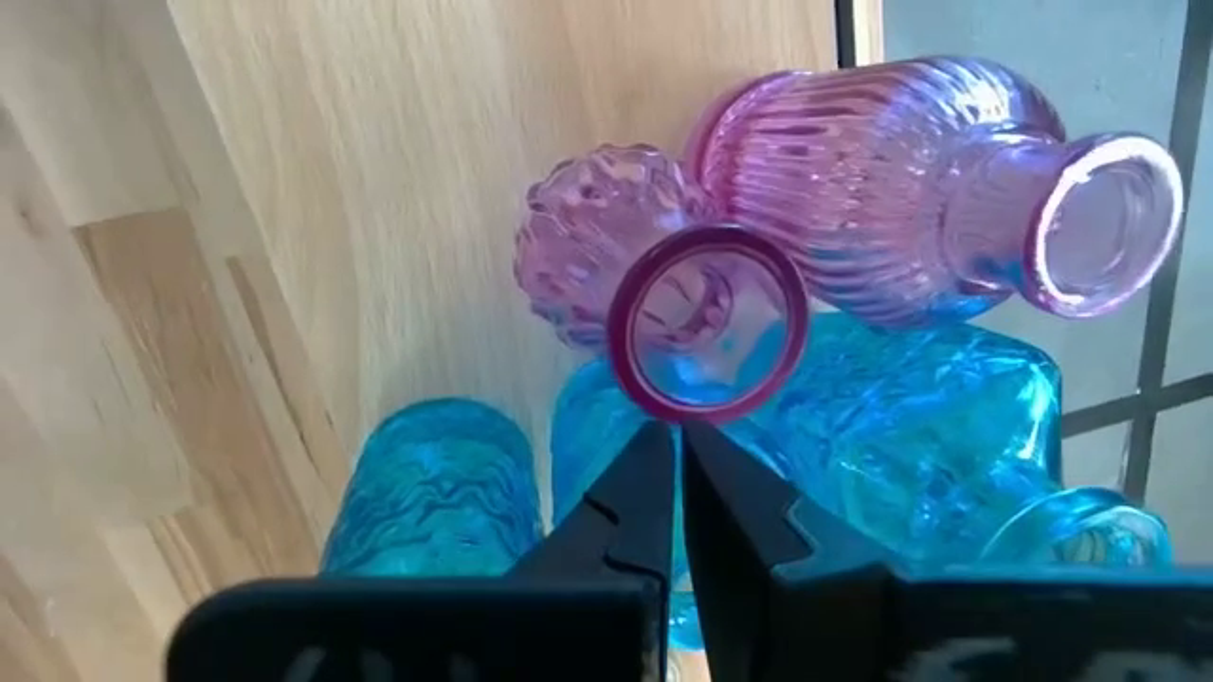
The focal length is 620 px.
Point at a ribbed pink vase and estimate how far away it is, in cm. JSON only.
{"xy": [899, 167], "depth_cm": 13.2}
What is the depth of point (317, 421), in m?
0.256
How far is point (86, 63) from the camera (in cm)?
20.1
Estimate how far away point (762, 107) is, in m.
0.175
